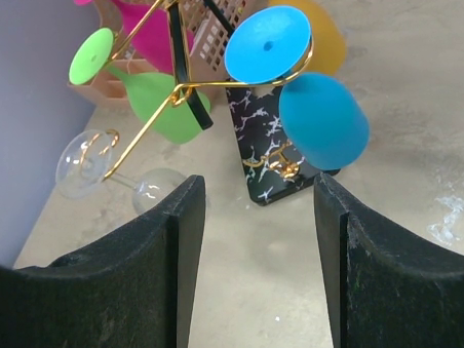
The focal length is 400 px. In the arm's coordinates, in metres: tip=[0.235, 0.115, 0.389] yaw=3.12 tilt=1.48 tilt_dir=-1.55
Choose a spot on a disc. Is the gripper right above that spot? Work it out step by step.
Disc: pixel (269, 43)
Going straight down, the gripper lands at: (418, 322)
Gap right in the picture ~ -0.036 m
Gap up in the picture ~ 0.171 m
Picture right, in the arm's axes = (cos(yaw), sin(yaw)) = (cos(3.12), sin(3.12)) = (-1.000, 0.022)
Picture up, in the arm's axes = (-sin(yaw), cos(yaw)) = (-0.022, -1.000)
Move = gap right * picture right + gap up * picture up = -0.036 * (-1.000, 0.022) + 0.171 * (-0.022, -1.000) = (0.032, -0.172) m
Goal = tip + move = (0.235, 0.115) + (0.032, -0.172) = (0.267, -0.057) m
Distance to move = sqrt(0.032**2 + (-0.172)**2) = 0.175 m
Lined up (within 0.02 m)? 0.175 >= 0.02, so no
